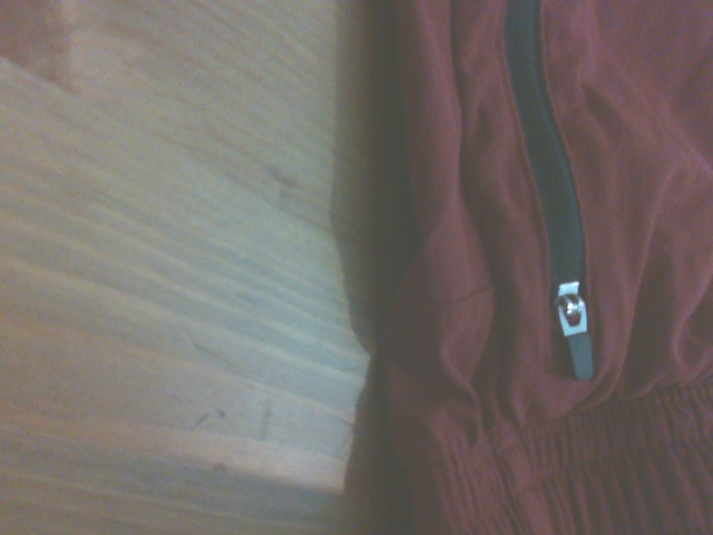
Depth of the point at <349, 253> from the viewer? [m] The point at <349, 253> has a depth from the camera of 0.139m.
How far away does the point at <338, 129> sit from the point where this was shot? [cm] In camera coordinates, the point at <338, 129> has a depth of 13.8cm.
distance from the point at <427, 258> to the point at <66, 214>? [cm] The 3D distance between the point at <427, 258> and the point at <66, 214> comes to 6.9cm.
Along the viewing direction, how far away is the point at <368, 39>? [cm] The estimated depth of the point at <368, 39> from the camera is 14.3cm.
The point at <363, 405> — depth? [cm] The estimated depth of the point at <363, 405> from the camera is 14.2cm.
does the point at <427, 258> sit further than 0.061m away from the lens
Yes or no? yes
